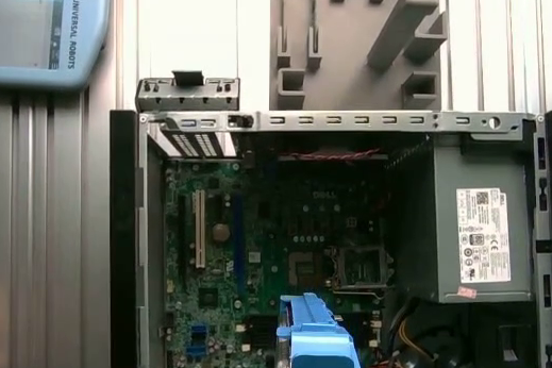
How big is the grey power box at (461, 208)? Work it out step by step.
Real span ~ 12.7 cm
Opposite edges: (461, 146), (463, 301)
Span in the image = sqrt((463 - 461)**2 + (301 - 146)**2) = 155 px
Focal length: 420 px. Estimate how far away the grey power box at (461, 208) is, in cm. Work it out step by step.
Distance = focal length * real span / span in the image = 420 * 12.7 / 155 = 34.4 cm
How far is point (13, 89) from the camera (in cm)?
47.1
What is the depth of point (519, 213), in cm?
34.5
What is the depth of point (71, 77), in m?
0.458
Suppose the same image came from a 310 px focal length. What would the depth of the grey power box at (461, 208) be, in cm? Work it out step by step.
Distance = focal length * real span / span in the image = 310 * 12.7 / 155 = 25.4 cm
